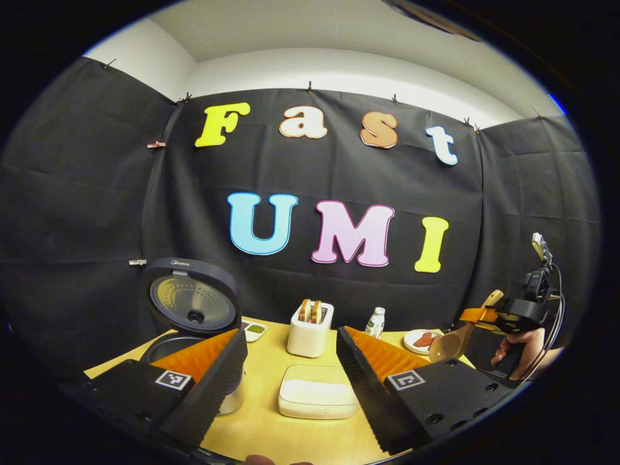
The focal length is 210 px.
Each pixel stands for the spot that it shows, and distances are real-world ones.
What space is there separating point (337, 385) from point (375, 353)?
55.1 centimetres

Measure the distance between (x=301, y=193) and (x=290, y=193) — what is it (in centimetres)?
4.8

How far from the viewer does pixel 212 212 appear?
0.94m

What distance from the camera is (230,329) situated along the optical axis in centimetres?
41.7

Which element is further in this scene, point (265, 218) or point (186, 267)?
point (265, 218)

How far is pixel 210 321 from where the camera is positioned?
0.41 metres

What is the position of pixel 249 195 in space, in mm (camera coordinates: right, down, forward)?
(-283, -201, 932)

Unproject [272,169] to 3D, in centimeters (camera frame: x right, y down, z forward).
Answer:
(-17.5, -34.1, 92.8)

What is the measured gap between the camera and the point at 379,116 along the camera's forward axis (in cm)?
89.9

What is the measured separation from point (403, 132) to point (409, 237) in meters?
0.62

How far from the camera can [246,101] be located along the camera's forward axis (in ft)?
3.02

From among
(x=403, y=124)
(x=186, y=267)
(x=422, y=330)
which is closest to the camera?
(x=186, y=267)

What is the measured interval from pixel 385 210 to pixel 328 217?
269 mm

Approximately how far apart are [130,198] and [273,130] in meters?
0.85

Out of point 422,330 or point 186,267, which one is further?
point 422,330

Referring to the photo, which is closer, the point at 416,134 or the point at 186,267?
the point at 186,267

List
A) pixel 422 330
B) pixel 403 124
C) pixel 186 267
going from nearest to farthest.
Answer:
1. pixel 186 267
2. pixel 422 330
3. pixel 403 124

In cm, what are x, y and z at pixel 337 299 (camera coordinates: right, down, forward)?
(13.4, 36.1, 92.5)

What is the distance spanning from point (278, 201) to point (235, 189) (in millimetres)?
227

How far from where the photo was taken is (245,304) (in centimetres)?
93.9

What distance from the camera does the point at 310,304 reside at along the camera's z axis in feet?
2.36

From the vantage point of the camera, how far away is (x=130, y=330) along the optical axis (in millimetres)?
661

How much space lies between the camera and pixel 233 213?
0.94m
